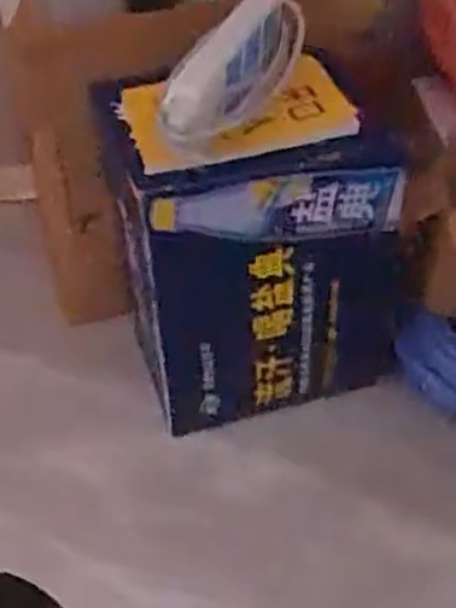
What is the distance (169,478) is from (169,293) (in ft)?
0.71

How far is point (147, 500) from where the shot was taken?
3.062 ft

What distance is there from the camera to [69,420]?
1.00 m

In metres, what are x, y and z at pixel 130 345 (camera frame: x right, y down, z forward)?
(-0.118, 0.051, 1.072)

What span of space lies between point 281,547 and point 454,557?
166 mm

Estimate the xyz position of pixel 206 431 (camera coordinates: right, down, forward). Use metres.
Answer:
(-0.023, 0.139, 0.971)

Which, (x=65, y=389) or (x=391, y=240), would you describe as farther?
(x=65, y=389)

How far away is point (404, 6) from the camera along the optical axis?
3.872ft

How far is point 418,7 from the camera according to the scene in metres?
1.18

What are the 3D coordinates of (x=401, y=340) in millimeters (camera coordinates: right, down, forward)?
(182, 39, 948)

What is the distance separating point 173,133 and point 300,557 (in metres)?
0.44

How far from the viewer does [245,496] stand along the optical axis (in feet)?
3.06

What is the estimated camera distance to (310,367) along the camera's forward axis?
0.94m

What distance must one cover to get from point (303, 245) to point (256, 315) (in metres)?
0.09

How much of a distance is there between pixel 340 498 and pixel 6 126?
2.310 feet

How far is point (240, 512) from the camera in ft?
3.03

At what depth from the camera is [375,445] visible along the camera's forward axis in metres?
0.94

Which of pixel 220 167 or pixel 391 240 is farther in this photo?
pixel 391 240

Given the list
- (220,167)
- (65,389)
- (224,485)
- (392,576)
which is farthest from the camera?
(65,389)

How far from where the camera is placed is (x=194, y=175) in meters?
0.77

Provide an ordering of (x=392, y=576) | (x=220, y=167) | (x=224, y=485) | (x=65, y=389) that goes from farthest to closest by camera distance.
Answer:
(x=65, y=389) > (x=224, y=485) > (x=392, y=576) > (x=220, y=167)

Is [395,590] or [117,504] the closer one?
[395,590]

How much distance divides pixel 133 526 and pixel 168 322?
0.734ft
